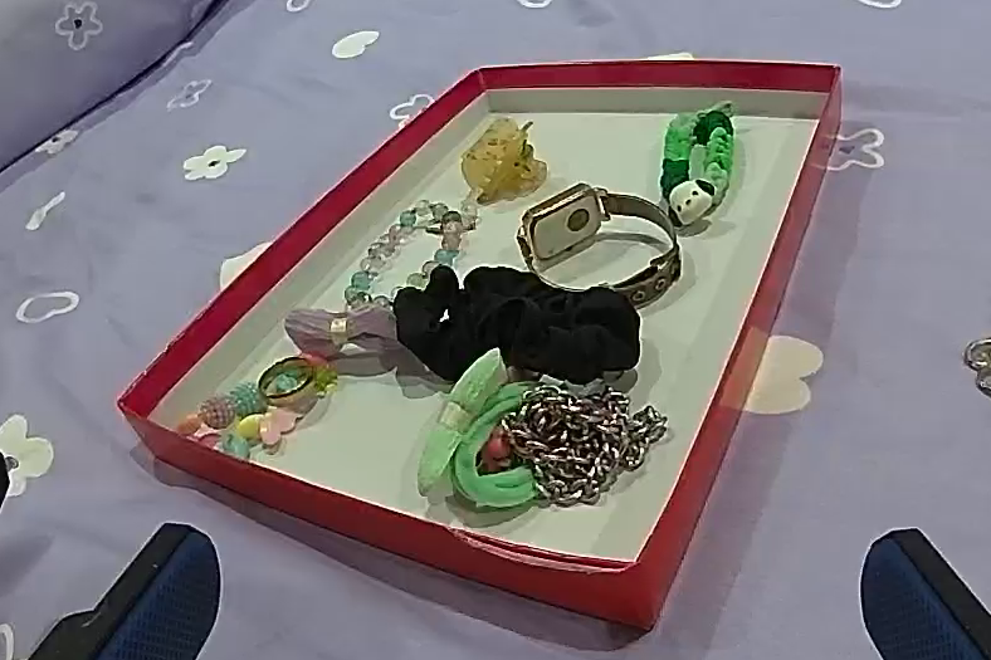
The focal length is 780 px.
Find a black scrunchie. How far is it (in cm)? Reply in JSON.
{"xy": [542, 327], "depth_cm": 24.5}
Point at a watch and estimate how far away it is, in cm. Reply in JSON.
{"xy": [564, 225], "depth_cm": 31.0}
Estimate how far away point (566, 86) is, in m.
0.425
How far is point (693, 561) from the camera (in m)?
0.188
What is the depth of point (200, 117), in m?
0.529
